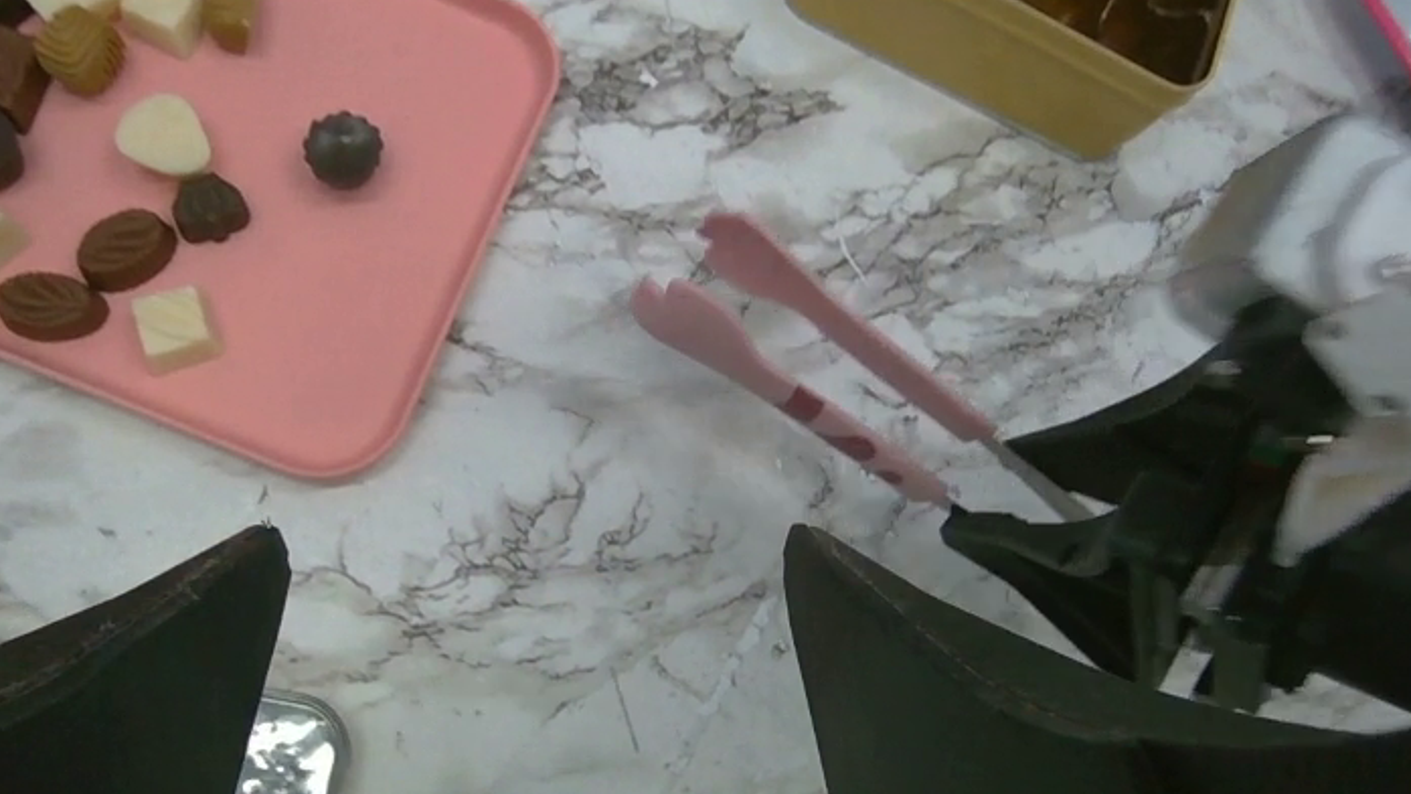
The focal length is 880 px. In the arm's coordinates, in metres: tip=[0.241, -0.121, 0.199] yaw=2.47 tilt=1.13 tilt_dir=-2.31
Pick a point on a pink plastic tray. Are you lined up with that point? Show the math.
Pink plastic tray: at (391, 43)
Where the gripper would land if lowered vertically: (472, 610)
Error right in the picture ≈ -0.042 m
Error up in the picture ≈ 0.234 m
Picture right, in the arm's axes = (cos(yaw), sin(yaw)) = (cos(2.47), sin(2.47)) = (-0.783, 0.622)
Picture up, in the arm's axes = (-sin(yaw), cos(yaw)) = (-0.622, -0.783)
Move = error right · picture right + error up · picture up = -0.042 · (-0.783, 0.622) + 0.234 · (-0.622, -0.783) = (-0.113, -0.209) m
New position = tip + move = (0.241, -0.121) + (-0.113, -0.209) = (0.128, -0.330) m
Length of the move = √((-0.113)² + (-0.209)²) = 0.238 m
Lined up (within 0.02 m)? 0.238 ≥ 0.02, so no
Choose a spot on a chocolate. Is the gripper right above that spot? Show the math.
Chocolate: at (128, 242)
Where the gripper would land if lowered vertically: (472, 610)
Error right in the picture ≈ -0.132 m
Error up in the picture ≈ 0.130 m
Picture right, in the arm's axes = (cos(yaw), sin(yaw)) = (cos(2.47), sin(2.47)) = (-0.783, 0.622)
Picture up, in the arm's axes = (-sin(yaw), cos(yaw)) = (-0.622, -0.783)
Move = error right · picture right + error up · picture up = -0.132 · (-0.783, 0.622) + 0.130 · (-0.622, -0.783) = (0.022, -0.184) m
New position = tip + move = (0.241, -0.121) + (0.022, -0.184) = (0.263, -0.305) m
Length of the move = √(0.022² + (-0.184)²) = 0.185 m
Lined up (within 0.02 m)? 0.185 ≥ 0.02, so no
